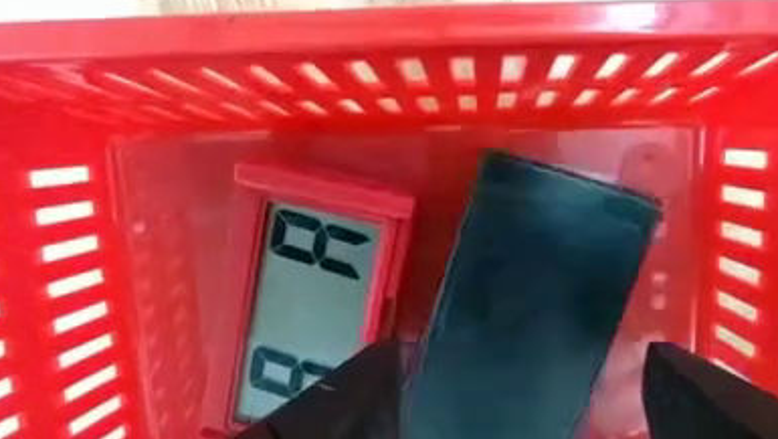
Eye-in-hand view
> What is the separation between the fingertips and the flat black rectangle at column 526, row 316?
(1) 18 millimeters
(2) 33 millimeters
(1) 18 millimeters
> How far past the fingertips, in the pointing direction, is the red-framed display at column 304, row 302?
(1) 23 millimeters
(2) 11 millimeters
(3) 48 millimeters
(1) 23 millimeters
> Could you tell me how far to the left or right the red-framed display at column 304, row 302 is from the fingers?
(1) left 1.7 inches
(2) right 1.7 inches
(1) left 1.7 inches
